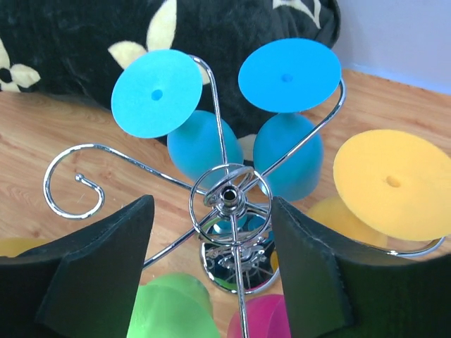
Before I do anything, I need to know how wide the disc @ (x=290, y=75) is. Report lengths in centimetres. No need to be exact. Leave out the unit.
7
Compute the depth of the disc @ (x=290, y=75) in camera coordinates. Report lengths in centimetres. No need to be exact. Leave out the unit.
21
